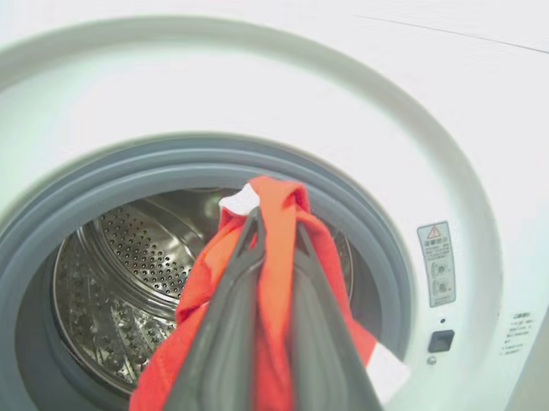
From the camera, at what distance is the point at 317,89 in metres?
0.175

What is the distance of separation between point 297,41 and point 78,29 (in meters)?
0.116

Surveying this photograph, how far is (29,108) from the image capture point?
0.511ft

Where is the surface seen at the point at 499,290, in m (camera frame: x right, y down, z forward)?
(0.192, 0.073, 0.232)

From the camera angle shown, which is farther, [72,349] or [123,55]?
[72,349]

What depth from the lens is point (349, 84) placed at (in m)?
0.175

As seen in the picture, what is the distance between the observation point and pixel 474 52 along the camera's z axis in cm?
17.1

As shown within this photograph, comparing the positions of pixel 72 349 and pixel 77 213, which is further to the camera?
pixel 72 349

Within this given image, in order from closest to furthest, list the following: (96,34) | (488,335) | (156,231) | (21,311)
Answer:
(96,34), (21,311), (488,335), (156,231)

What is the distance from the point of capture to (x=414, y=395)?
279 millimetres

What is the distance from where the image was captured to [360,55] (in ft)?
0.526

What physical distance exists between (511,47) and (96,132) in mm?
271

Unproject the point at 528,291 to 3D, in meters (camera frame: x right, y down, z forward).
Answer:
(0.224, 0.077, 0.238)

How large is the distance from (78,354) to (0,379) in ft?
0.362

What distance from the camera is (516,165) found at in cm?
19.8

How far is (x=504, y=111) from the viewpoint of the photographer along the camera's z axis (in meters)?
0.185

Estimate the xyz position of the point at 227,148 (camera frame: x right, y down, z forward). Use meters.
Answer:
(-0.030, -0.036, 0.180)

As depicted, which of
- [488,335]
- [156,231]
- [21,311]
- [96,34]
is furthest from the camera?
[156,231]

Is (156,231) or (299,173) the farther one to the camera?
(156,231)

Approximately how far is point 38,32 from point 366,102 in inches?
7.38

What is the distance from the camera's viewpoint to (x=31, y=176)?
168mm

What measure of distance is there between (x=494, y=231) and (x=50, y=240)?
1.042 feet

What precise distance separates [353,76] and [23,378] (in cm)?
32.5
